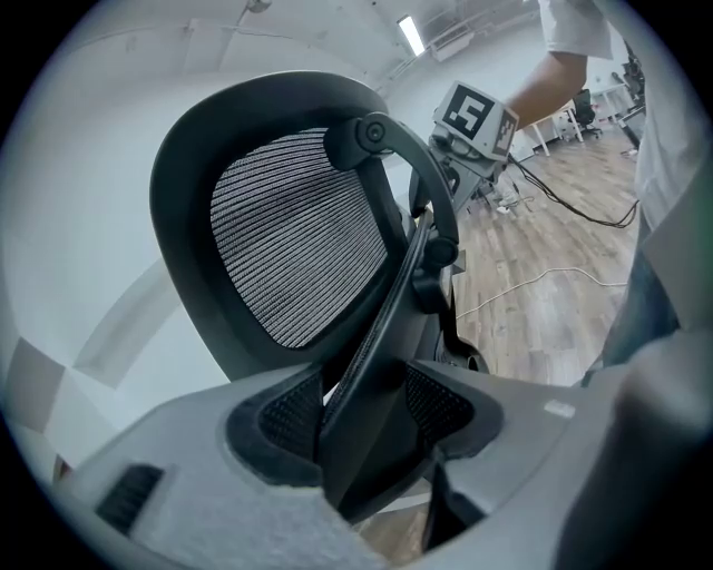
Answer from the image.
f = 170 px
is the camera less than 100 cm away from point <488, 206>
no
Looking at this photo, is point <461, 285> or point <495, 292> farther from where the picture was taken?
Point <461, 285> sits farther back.
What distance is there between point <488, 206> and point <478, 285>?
Roughly 181.4 cm.
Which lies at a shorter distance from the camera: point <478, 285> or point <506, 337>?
Looks like point <506, 337>.
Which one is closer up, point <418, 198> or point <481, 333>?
Point <418, 198>, it seems.
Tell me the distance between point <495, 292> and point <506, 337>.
About 43.7 cm apart.
